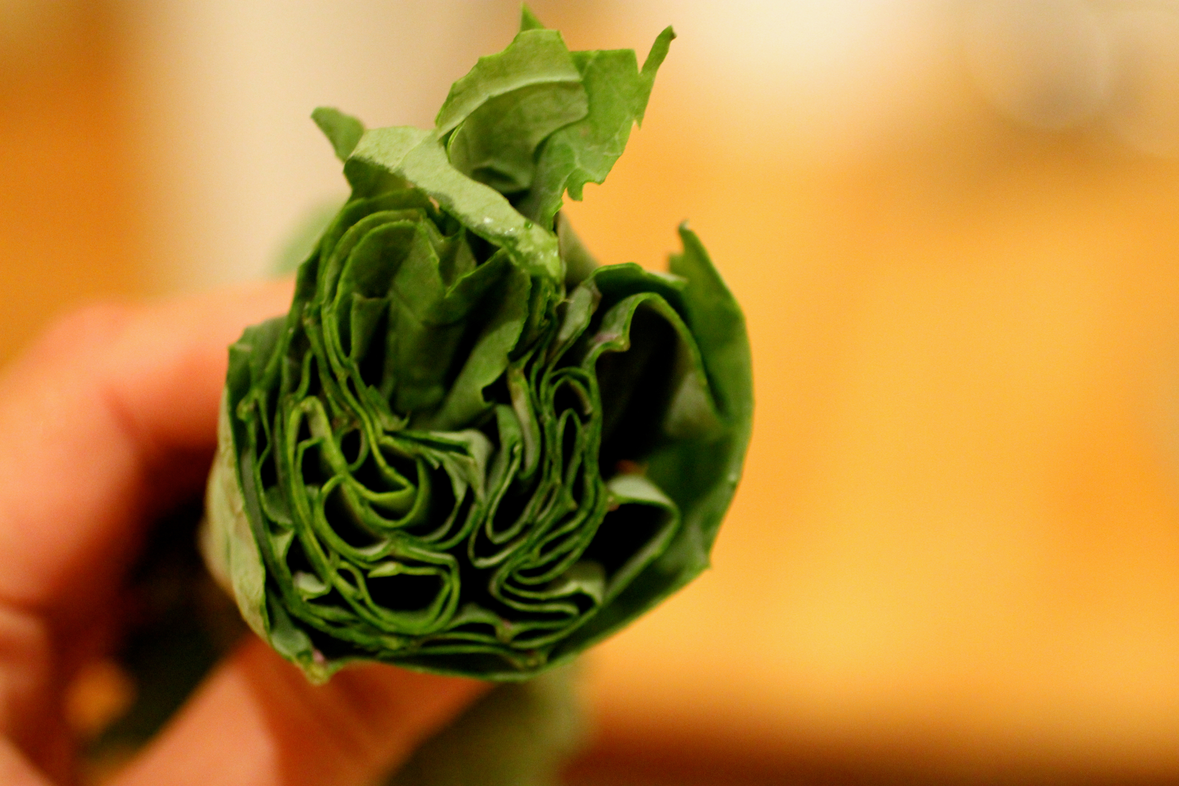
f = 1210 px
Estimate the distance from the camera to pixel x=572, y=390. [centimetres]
11.4
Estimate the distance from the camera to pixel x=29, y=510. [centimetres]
14.9
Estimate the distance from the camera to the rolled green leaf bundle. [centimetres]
11.3
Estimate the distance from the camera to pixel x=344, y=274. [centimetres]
10.9
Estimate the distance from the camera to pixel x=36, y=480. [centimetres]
15.0
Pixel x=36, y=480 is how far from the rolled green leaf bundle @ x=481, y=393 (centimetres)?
7.0
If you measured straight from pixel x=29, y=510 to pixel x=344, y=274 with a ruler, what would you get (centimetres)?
6.7
